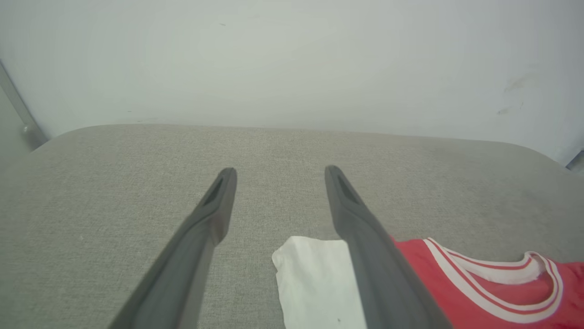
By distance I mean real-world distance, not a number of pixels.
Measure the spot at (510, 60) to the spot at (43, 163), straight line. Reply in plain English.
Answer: I get 105.7 cm.
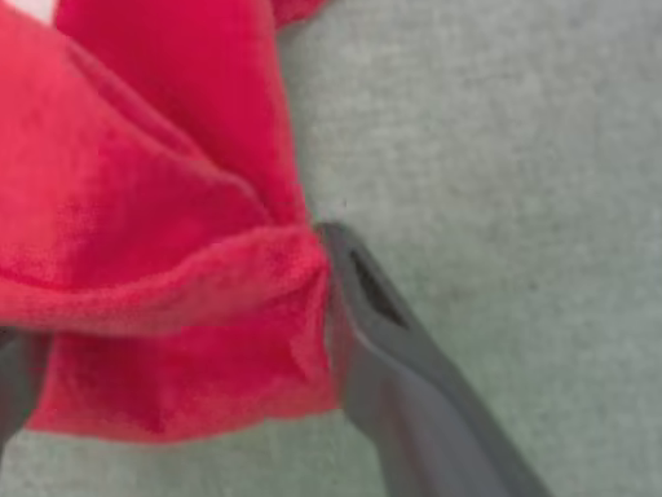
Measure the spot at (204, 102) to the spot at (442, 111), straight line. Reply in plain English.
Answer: I get 4.7 cm.
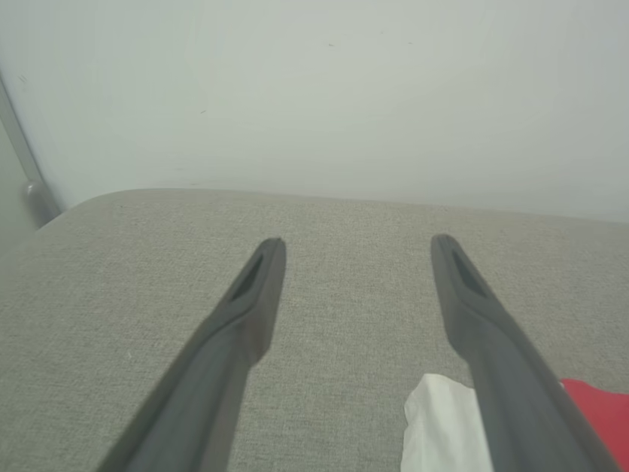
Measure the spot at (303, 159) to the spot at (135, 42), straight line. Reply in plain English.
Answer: I get 30.7 cm.
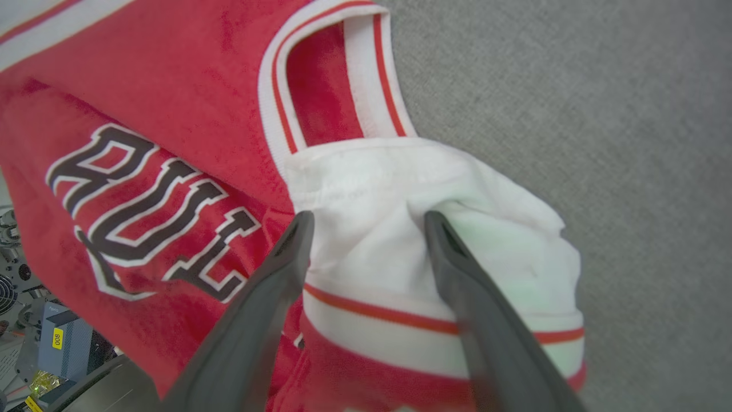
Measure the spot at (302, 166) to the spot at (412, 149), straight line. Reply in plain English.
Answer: I get 4.3 cm.
